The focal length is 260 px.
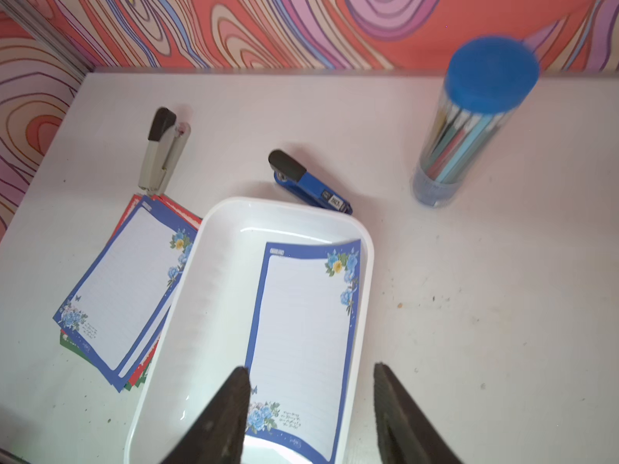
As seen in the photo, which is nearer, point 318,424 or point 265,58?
point 318,424

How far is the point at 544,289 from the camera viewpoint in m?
0.336

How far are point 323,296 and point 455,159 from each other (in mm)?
239

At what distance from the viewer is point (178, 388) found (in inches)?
14.82

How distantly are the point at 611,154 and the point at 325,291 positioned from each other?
45.6 cm

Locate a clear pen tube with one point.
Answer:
[465,132]

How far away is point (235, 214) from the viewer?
41.1cm

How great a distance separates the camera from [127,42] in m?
0.597

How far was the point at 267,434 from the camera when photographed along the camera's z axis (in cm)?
34.7

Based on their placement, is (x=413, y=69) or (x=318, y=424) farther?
(x=413, y=69)

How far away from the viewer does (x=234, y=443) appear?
81mm

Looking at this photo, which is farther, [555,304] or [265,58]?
[265,58]

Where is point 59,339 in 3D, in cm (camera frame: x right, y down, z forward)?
(-42.9, 17.3, 45.2)

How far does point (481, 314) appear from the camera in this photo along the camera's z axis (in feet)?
1.122

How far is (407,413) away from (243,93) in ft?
1.949

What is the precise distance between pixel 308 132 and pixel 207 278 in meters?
0.297

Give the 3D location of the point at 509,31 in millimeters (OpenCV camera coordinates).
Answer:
(327, -305, 418)

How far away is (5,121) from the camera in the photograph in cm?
57.2
